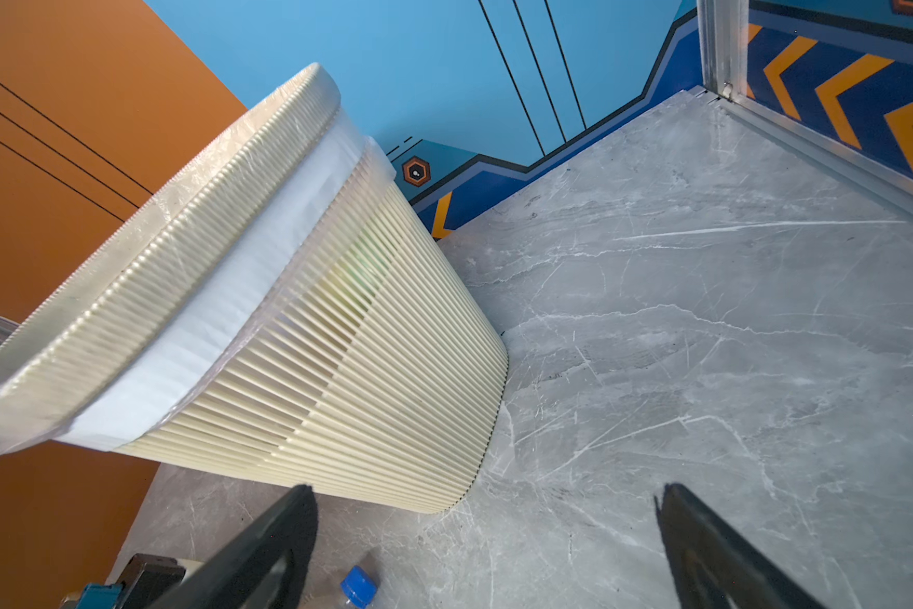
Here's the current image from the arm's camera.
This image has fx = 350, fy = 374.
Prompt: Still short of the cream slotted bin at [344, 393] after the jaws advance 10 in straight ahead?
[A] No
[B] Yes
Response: [A]

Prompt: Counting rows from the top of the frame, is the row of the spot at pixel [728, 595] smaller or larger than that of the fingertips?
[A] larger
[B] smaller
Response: [A]

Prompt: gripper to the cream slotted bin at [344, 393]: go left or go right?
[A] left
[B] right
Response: [A]

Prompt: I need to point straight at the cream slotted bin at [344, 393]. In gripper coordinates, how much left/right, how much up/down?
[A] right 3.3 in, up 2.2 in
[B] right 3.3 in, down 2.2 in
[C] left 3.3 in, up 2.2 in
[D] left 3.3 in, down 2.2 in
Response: [D]

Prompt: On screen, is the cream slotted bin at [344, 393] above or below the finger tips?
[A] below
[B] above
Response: [B]

